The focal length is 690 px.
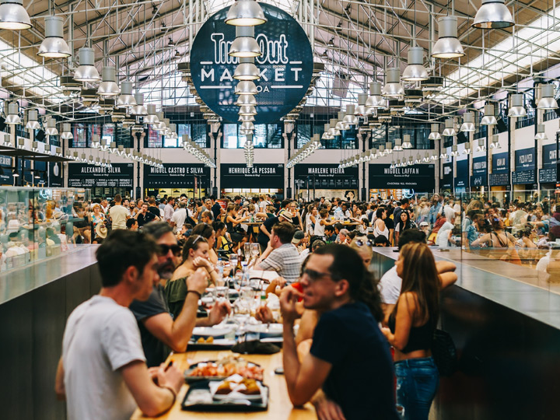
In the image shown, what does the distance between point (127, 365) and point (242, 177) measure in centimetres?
3711

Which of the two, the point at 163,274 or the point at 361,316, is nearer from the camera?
the point at 361,316

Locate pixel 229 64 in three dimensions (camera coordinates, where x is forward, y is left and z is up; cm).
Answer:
(958, 71, 204)

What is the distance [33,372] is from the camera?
4267mm

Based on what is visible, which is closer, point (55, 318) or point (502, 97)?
point (55, 318)

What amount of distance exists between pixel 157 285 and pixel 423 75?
627cm

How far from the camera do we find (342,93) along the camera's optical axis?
37.5m

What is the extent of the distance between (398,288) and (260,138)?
35366 mm

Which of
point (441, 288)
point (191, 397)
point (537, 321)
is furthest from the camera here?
point (441, 288)

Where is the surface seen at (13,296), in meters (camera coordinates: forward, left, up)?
(3.85, 1.51, -0.49)

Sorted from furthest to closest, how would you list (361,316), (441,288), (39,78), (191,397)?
(39,78) > (441,288) > (191,397) > (361,316)

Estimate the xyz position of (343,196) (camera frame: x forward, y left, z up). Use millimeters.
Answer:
(39404, -3601, 775)

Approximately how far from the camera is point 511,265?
5265 mm

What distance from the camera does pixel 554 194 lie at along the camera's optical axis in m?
4.72

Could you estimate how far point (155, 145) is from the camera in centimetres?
3970

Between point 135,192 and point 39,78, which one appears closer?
point 39,78

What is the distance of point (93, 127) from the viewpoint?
3959cm

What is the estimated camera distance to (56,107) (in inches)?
1492

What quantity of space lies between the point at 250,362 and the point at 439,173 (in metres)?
37.5

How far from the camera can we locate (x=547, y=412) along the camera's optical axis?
10.1 feet

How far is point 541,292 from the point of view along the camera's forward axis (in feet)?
13.7

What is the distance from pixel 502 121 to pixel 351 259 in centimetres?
2972

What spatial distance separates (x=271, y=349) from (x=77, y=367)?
1501 mm
